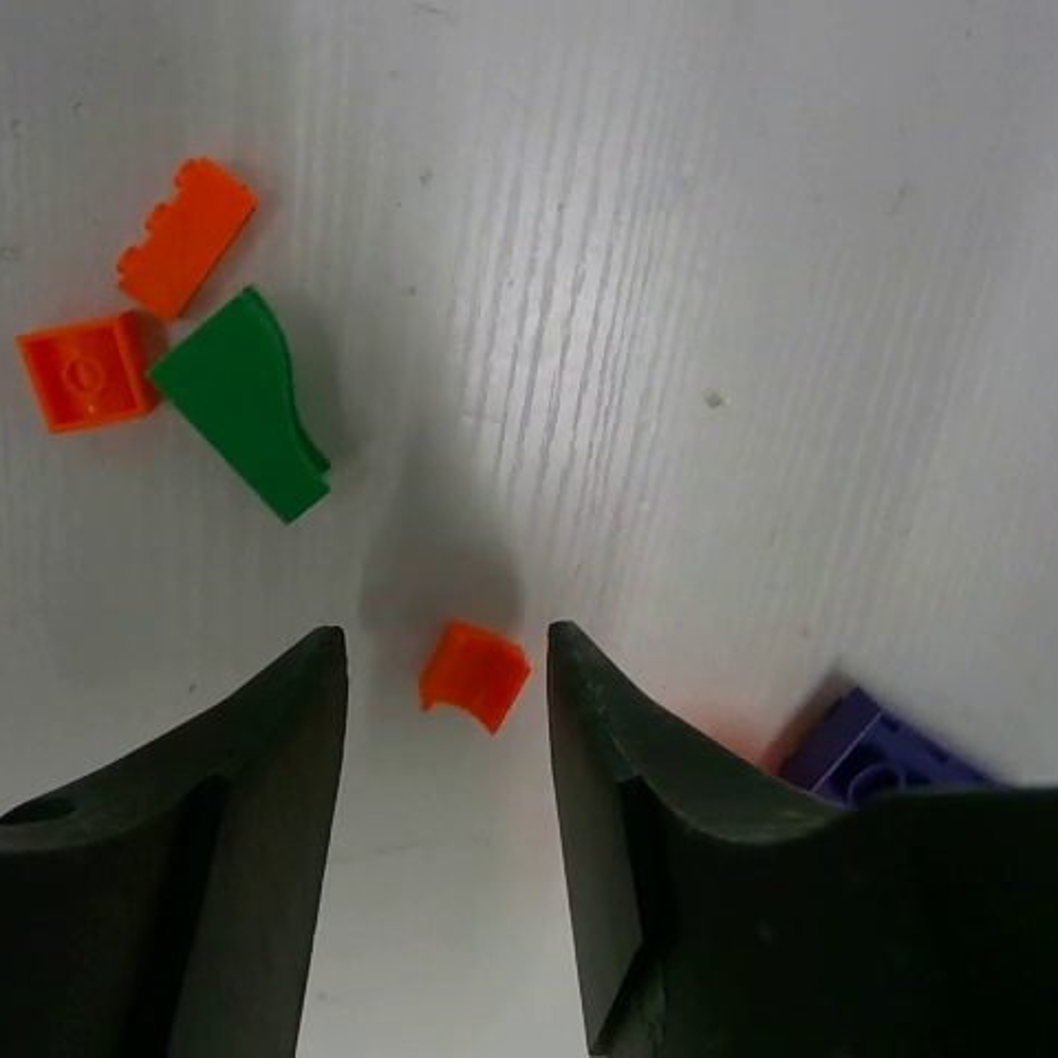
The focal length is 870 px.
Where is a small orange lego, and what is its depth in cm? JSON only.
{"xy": [87, 369], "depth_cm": 13.6}
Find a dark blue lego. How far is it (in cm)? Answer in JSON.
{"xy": [860, 754], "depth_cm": 18.4}
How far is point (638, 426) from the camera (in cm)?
16.0
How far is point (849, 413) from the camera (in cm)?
16.5
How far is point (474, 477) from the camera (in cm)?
15.9
